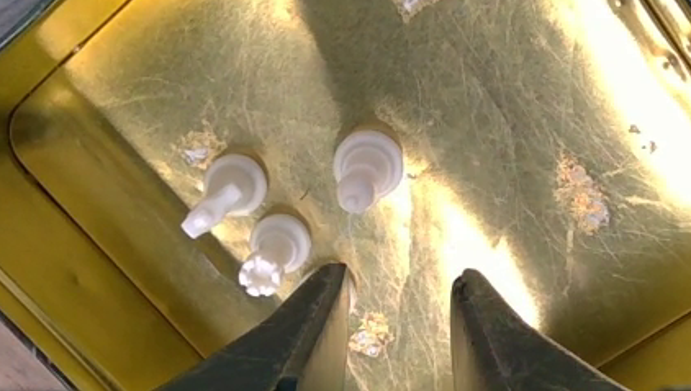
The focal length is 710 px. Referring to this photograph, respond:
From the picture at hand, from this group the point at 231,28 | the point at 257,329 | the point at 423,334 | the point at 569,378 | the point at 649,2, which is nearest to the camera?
the point at 569,378

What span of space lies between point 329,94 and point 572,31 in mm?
68

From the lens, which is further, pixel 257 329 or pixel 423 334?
pixel 423 334

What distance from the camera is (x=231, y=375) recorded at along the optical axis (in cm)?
8.8

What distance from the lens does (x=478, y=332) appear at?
0.330ft

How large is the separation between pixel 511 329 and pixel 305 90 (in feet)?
0.378

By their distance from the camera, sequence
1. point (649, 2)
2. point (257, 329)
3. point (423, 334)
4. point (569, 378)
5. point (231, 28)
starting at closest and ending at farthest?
point (569, 378)
point (257, 329)
point (649, 2)
point (231, 28)
point (423, 334)

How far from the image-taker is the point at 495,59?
0.619 feet

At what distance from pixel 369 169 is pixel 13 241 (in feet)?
0.317

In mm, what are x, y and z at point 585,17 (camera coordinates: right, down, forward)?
(63, -47, 182)

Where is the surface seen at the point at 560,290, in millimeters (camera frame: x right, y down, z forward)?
(64, 28, 206)

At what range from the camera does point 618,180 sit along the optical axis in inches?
7.61

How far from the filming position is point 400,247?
0.689ft

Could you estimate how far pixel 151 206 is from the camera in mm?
218

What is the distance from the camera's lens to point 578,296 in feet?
0.675

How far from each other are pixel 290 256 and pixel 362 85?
2.09 inches

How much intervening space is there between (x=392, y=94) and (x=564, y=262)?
70 mm

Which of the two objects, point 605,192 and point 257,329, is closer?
point 257,329

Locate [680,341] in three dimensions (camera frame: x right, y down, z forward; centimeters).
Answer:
(9.7, 4.2, 19.6)

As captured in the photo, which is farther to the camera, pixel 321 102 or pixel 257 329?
pixel 321 102

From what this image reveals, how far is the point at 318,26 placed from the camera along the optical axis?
0.194 m

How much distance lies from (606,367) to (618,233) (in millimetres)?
43

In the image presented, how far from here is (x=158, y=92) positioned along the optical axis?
0.679 feet
